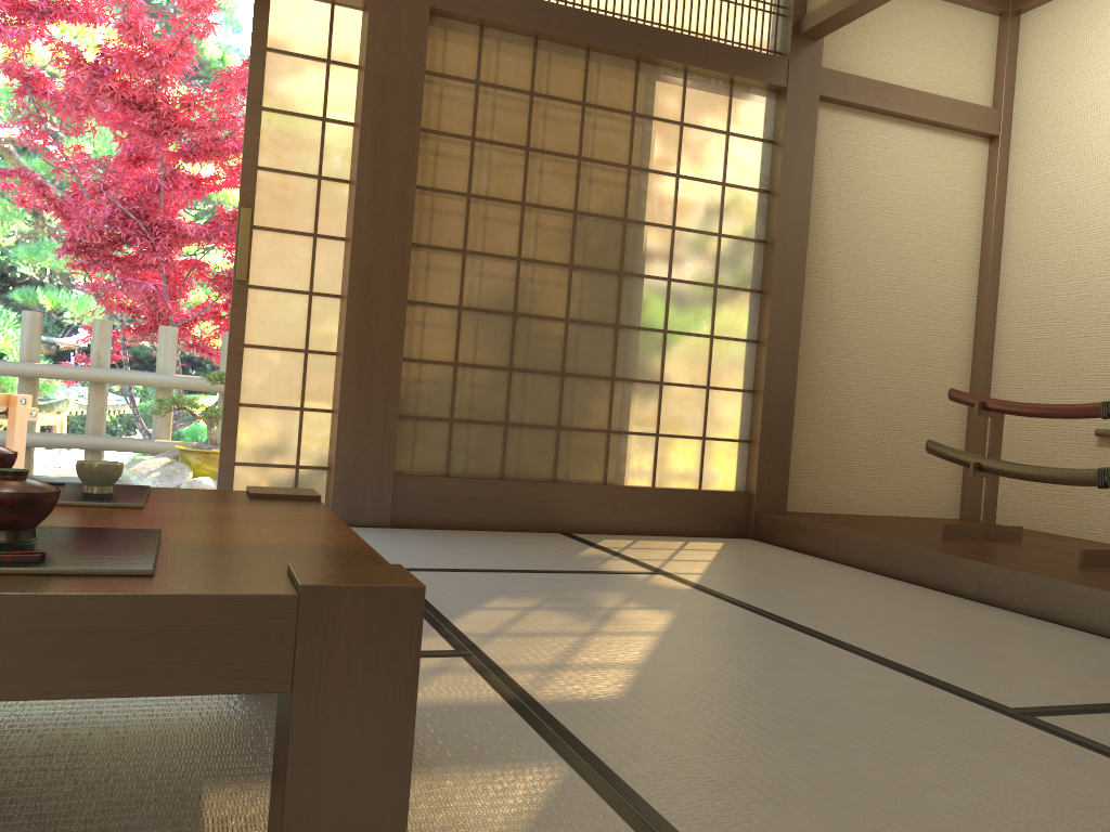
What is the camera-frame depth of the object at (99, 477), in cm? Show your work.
Edge pixels: (76, 469), (123, 469)
True size across the line of sight ≈ 8.0 cm
Apparent size = 123 - 76 = 47 px
Focal length ≈ 960 px
Distance = focal length · true size / apparent size = 960 · 8.0 / 47 = 163.4 cm
